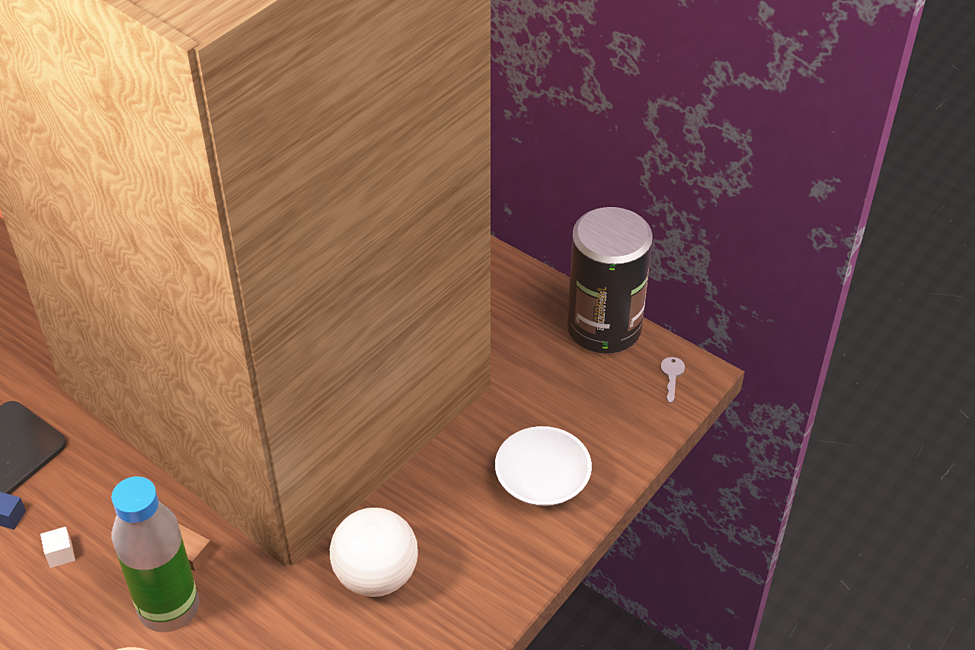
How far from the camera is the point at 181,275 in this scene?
965 mm

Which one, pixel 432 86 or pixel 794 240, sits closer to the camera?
pixel 432 86

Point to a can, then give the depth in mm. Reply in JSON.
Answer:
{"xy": [608, 279], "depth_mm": 1230}

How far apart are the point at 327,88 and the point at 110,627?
47.8 cm

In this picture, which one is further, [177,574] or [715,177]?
[715,177]

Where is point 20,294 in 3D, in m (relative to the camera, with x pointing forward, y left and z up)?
(1.355, 0.423, 0.028)

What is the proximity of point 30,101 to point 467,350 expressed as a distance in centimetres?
40.9

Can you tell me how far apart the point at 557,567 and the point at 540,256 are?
575 mm

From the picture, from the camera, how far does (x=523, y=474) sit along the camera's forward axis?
1.216 m

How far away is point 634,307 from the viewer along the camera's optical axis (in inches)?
49.85

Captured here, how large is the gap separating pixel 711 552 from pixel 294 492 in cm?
84.7

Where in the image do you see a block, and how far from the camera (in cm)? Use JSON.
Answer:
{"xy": [57, 547], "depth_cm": 115.2}

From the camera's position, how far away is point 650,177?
147.8 cm

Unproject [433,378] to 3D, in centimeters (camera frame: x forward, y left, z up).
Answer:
(119.1, 4.3, -4.3)

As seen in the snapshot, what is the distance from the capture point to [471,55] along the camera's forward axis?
0.996 meters

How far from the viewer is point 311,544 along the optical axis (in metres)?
1.170

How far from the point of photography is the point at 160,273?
986 mm

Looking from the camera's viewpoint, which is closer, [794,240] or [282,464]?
[282,464]

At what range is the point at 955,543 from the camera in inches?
83.72
